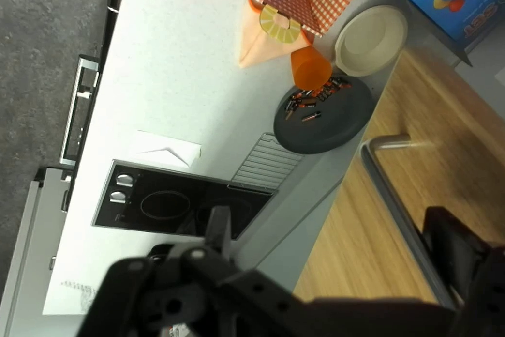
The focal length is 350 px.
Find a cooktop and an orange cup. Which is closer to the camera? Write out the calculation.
Cooktop: pixel (175, 227), depth ≈ 120.4 cm
Orange cup: pixel (312, 70), depth ≈ 73.0 cm
Depths: 73.0 < 120.4
Closer to the camera: orange cup
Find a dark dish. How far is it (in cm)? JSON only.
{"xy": [325, 135], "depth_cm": 97.1}
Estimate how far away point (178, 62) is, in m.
0.730
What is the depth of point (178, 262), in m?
0.115
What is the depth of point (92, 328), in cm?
8.5
